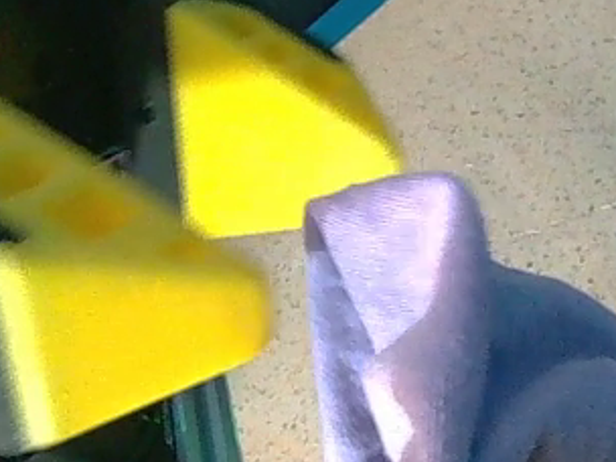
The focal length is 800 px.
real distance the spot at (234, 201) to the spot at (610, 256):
22.2 cm
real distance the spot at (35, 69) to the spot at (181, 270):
8.0 cm
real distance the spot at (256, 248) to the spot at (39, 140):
41.4 cm
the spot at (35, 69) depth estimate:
17.4 cm
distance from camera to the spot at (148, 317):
11.5 cm
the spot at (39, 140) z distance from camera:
12.7 cm
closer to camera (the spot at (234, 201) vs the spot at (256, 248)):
The spot at (234, 201)
